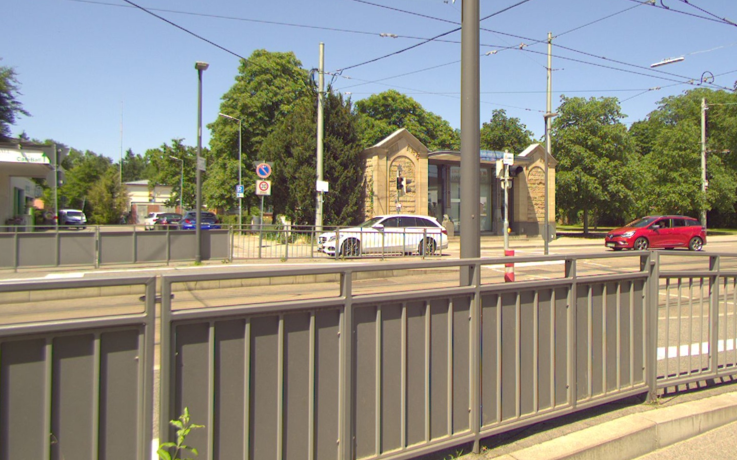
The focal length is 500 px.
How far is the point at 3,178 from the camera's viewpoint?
82.3ft

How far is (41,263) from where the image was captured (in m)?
11.3

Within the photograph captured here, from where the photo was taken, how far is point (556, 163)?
33.0 metres

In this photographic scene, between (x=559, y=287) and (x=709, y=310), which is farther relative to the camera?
(x=559, y=287)

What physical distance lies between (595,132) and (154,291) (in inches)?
1187

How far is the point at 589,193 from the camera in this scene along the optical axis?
32.6 metres

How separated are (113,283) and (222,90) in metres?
34.2

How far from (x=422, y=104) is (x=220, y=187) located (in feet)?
63.5

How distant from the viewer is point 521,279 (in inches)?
430

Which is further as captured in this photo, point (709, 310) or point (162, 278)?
point (162, 278)

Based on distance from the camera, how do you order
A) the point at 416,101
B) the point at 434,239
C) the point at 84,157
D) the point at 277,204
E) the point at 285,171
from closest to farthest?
the point at 434,239 < the point at 285,171 < the point at 277,204 < the point at 416,101 < the point at 84,157

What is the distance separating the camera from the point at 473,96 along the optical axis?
268 centimetres

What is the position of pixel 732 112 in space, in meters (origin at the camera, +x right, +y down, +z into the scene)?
(31.53, -9.72, 41.01)

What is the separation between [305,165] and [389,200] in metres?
4.26

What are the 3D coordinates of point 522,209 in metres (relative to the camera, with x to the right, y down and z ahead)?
(8.86, -1.15, 28.31)

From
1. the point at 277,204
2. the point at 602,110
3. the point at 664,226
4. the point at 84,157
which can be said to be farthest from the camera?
the point at 84,157

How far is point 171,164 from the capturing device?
208 ft

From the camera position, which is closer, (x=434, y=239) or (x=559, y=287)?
(x=559, y=287)

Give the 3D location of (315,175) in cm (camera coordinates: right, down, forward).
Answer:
(-241, -239, 2340)

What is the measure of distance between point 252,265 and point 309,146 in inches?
573

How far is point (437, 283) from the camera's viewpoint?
1037 cm

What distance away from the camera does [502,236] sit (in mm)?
26751

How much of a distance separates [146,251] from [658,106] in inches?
2054
